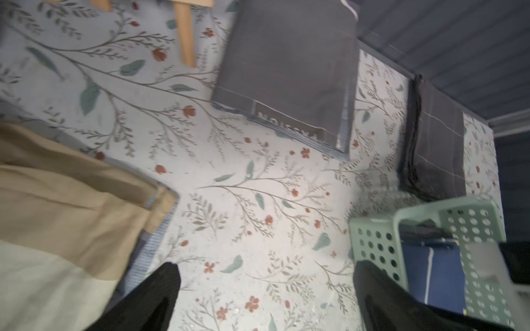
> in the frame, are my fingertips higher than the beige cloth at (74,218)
no
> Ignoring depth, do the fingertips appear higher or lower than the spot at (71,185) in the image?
lower
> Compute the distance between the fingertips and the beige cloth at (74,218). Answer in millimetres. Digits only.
174
